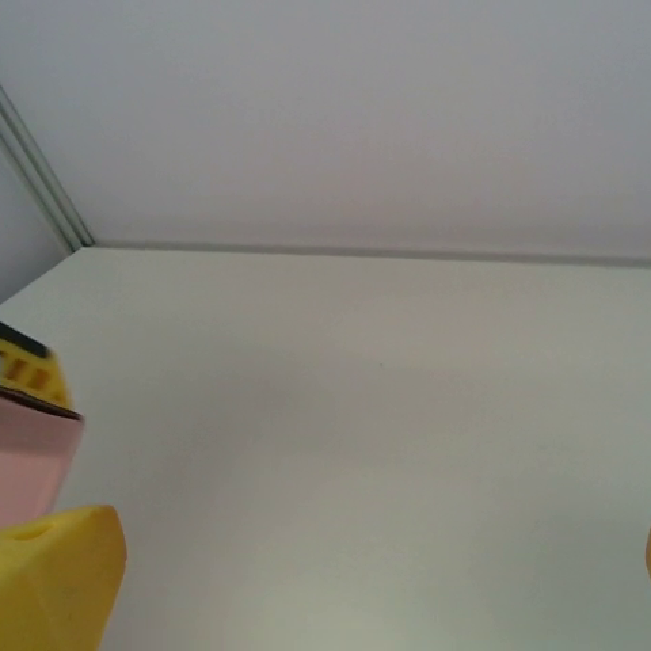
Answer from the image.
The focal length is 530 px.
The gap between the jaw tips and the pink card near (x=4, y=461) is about 8.4 in.
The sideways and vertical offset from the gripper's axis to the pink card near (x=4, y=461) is 6.5 in to the left and 3.1 in down.
